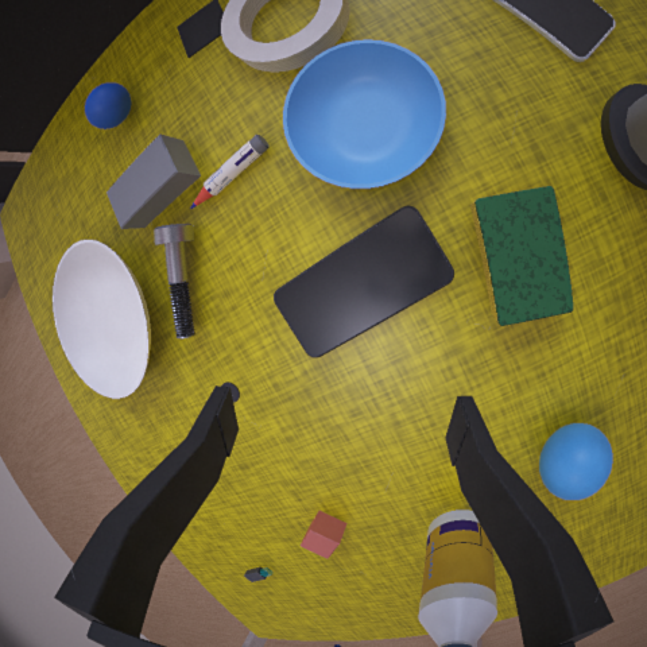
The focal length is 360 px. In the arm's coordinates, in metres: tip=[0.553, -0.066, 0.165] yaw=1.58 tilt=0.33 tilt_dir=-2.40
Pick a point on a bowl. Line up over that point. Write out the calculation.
Bowl: pixel (364, 113)
Going straight down, the gripper lands at: (390, 320)
Error right in the image: about -0.028 m
Error up in the image: about 0.166 m
Image right, in the arm's axes = (cos(yaw), sin(yaw)) = (cos(1.58), sin(1.58)) = (-0.009, 1.000)
Image up, in the arm's axes = (-sin(yaw), cos(yaw)) = (-1.000, -0.009)
Move = error right * image right + error up * image up = -0.028 * (-0.009, 1.000) + 0.166 * (-1.000, -0.009) = (-0.166, -0.029) m
Goal = tip + move = (0.553, -0.066) + (-0.166, -0.029) = (0.387, -0.095) m
Length of the move = sqrt((-0.166)^2 + (-0.029)^2) = 0.169 m
Lined up already (within 0.02 m)? 0.169 >= 0.02, so no
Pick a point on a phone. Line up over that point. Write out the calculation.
Phone: pixel (364, 282)
Going straight down, the gripper lands at: (390, 320)
Error right in the image: about -0.022 m
Error up in the image: about 0.031 m
Image right, in the arm's axes = (cos(yaw), sin(yaw)) = (cos(1.58), sin(1.58)) = (-0.009, 1.000)
Image up, in the arm's axes = (-sin(yaw), cos(yaw)) = (-1.000, -0.009)
Move = error right * image right + error up * image up = -0.022 * (-0.009, 1.000) + 0.031 * (-1.000, -0.009) = (-0.031, -0.022) m
Goal = tip + move = (0.553, -0.066) + (-0.031, -0.022) = (0.522, -0.088) m
Length of the move = sqrt((-0.031)^2 + (-0.022)^2) = 0.038 m
Lined up already (within 0.02 m)? 0.038 >= 0.02, so no
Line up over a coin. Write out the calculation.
Coin: pixel (235, 390)
Going straight down, the gripper lands at: (390, 320)
Error right in the image: about -0.148 m
Error up in the image: about -0.086 m
Image right, in the arm's axes = (cos(yaw), sin(yaw)) = (cos(1.58), sin(1.58)) = (-0.009, 1.000)
Image up, in the arm's axes = (-sin(yaw), cos(yaw)) = (-1.000, -0.009)
Move = error right * image right + error up * image up = -0.148 * (-0.009, 1.000) + (-0.086) * (-1.000, -0.009) = (0.087, -0.147) m
Goal = tip + move = (0.553, -0.066) + (0.087, -0.147) = (0.640, -0.213) m
Length of the move = sqrt(0.087^2 + (-0.147)^2) = 0.171 m
Lined up already (within 0.02 m)? 0.171 >= 0.02, so no
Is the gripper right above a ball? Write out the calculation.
Ball: pixel (576, 461)
Going straight down, the gripper lands at: (390, 320)
Error right in the image: about 0.160 m
Error up in the image: about -0.080 m
Image right, in the arm's axes = (cos(yaw), sin(yaw)) = (cos(1.58), sin(1.58)) = (-0.009, 1.000)
Image up, in the arm's axes = (-sin(yaw), cos(yaw)) = (-1.000, -0.009)
Move = error right * image right + error up * image up = 0.160 * (-0.009, 1.000) + (-0.080) * (-1.000, -0.009) = (0.079, 0.161) m
Goal = tip + move = (0.553, -0.066) + (0.079, 0.161) = (0.632, 0.095) m
Length of the move = sqrt(0.079^2 + 0.161^2) = 0.179 m
Lined up (within 0.02 m)? 0.179 >= 0.02, so no
